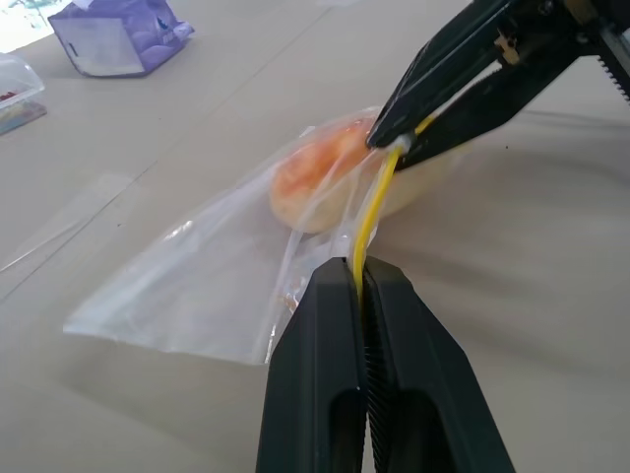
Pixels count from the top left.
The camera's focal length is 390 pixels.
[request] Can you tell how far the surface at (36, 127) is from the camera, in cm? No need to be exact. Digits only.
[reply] 35
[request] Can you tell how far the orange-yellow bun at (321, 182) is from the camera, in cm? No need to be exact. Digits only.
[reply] 18
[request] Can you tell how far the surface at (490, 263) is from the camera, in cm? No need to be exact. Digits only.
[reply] 17
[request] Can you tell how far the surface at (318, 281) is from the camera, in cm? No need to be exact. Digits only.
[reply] 8
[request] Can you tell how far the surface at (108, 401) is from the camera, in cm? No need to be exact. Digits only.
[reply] 15
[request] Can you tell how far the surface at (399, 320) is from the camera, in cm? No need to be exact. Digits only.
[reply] 7
